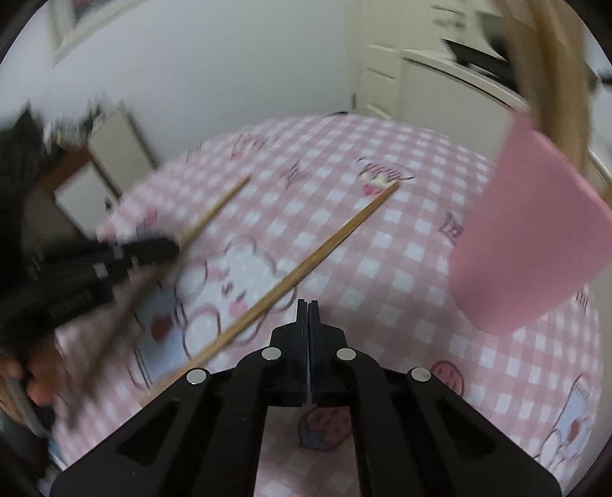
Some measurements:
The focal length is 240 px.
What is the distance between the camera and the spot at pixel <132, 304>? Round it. roughly 15 cm
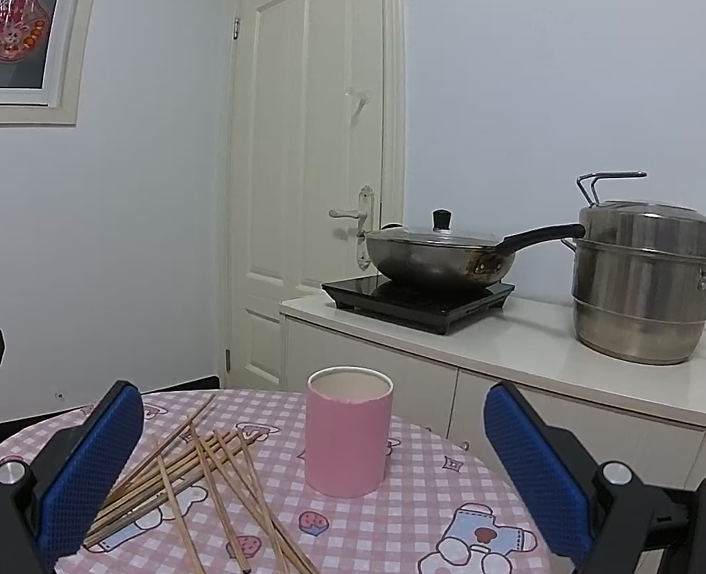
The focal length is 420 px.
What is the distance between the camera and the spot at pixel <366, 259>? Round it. roughly 130 cm
